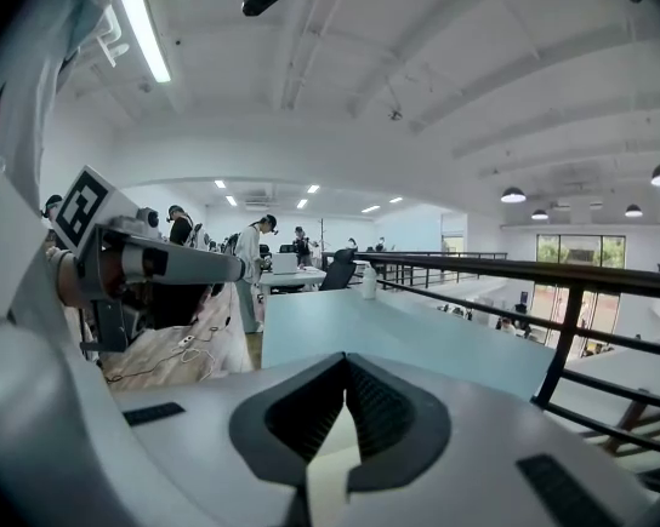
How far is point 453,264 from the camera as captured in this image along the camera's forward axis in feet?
2.726

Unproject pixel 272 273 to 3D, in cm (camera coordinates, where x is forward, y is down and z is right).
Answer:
(225.1, 12.1, -72.2)

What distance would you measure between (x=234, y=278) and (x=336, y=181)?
3.157 metres

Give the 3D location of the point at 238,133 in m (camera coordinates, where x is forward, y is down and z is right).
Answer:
(2.386, -2.020, -1.477)

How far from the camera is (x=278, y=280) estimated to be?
194.5 centimetres

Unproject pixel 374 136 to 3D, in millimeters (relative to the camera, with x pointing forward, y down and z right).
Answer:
(3070, -2507, 821)

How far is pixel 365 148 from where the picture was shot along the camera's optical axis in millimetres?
3056

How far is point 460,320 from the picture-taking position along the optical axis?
2.173ft

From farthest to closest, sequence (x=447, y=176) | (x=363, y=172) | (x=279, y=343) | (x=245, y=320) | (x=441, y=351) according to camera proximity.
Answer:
(x=447, y=176), (x=363, y=172), (x=245, y=320), (x=279, y=343), (x=441, y=351)

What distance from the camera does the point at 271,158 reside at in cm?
259.3

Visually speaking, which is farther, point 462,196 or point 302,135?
point 462,196

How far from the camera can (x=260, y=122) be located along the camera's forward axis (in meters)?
2.457

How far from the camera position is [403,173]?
11.020 feet

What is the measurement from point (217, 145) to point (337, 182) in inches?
79.91

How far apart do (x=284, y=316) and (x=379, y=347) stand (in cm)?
45.7

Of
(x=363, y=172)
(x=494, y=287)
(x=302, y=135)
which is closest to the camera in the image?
(x=302, y=135)

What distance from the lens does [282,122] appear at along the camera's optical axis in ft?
8.388

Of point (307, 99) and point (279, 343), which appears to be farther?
point (307, 99)

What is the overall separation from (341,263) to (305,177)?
177.1cm

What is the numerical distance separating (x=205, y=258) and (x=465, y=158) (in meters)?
5.497

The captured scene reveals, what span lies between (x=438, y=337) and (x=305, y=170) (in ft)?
9.730

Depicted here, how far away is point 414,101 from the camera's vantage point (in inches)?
92.73

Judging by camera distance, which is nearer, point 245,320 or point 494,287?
point 245,320
